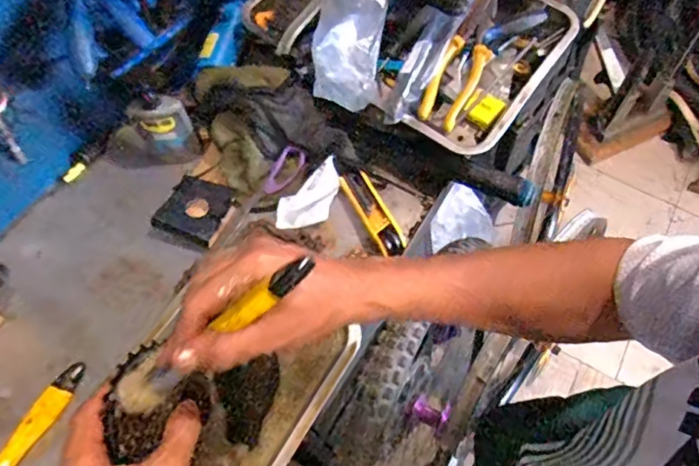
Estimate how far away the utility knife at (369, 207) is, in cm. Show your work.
Edge pixels: (346, 169), (400, 254)
True size across the view ~ 12.5 cm
Size in the image = sqrt((400 - 346)**2 + (254 - 169)**2) = 101 px
Focal length ~ 550 px
Distance from the camera = focal length * true size / size in the image = 550 * 12.5 / 101 = 68.1 cm
